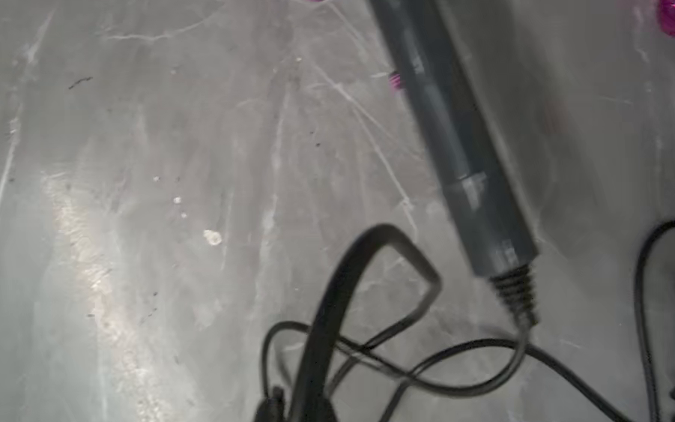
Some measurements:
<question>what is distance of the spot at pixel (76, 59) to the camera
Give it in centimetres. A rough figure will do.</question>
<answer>around 36 centimetres</answer>
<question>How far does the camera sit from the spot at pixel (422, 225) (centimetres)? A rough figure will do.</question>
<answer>around 37 centimetres</answer>
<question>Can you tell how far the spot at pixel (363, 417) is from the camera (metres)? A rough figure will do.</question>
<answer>around 0.36 metres</answer>
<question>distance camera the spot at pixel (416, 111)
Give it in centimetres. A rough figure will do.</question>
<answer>around 25 centimetres</answer>
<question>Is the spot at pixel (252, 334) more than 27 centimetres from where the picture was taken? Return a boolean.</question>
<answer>true</answer>
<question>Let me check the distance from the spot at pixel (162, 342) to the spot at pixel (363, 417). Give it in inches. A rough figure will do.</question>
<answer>around 6 inches</answer>
